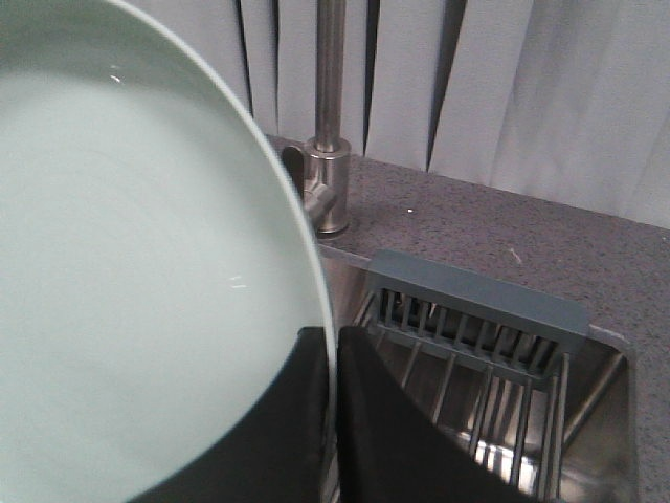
How far away from the viewer does pixel 447,261 sit? Tell me briefly.
=> About 18.8 in.
Please identify which of pixel 364,314 and pixel 151,211 is nearest the camera. Answer in a sentence.
=> It's pixel 151,211.
Next, the distance between pixel 361,205 and pixel 151,211. Tell me briefly.
=> Around 16.2 in.
What distance is there between pixel 364,314 and pixel 389,45? Tell me briefly.
=> approx 10.6 in
What's the z-distance of pixel 389,45 from the camera? Tell me briefly.
=> About 20.5 in.
Am I right that pixel 361,205 is closer to the camera than pixel 99,140, or not?
=> no
If I drew a straight line from pixel 99,140 to pixel 447,261, how long would it be? Answer in a sentence.
=> They're about 14.9 in apart.
Tell me the distance between the camera and pixel 71,79. Answer in a sentence.
=> Pixel 71,79 sits about 5.7 in away.
